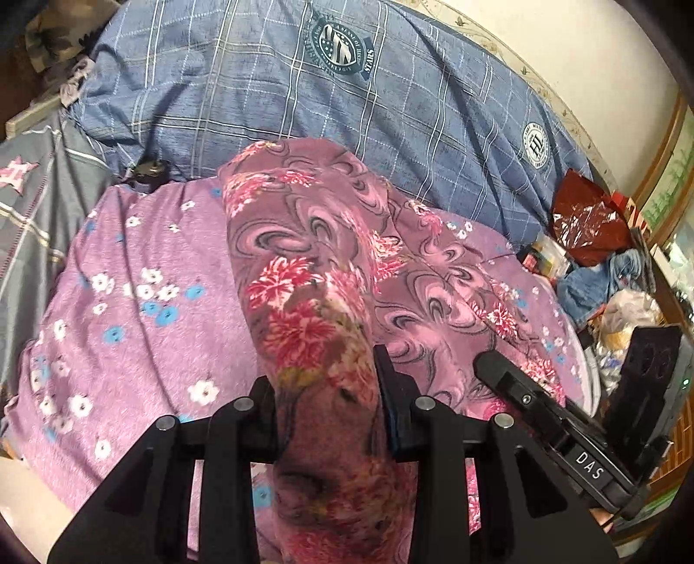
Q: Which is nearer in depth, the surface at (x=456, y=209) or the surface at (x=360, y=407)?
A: surface at (x=360, y=407)
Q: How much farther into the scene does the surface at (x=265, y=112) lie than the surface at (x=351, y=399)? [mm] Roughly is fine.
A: 284
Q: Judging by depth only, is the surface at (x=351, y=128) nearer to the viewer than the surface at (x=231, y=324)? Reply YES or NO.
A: NO
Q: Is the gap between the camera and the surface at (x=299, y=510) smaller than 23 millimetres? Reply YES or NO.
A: NO
